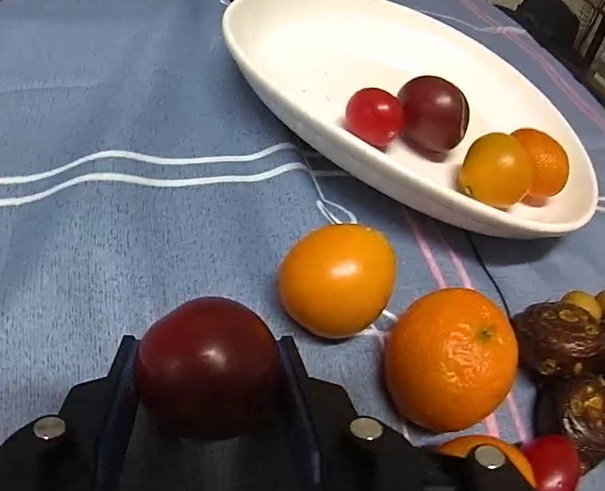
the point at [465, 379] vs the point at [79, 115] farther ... the point at [79, 115]
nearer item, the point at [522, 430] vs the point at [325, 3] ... the point at [522, 430]
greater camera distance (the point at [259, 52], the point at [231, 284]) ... the point at [259, 52]
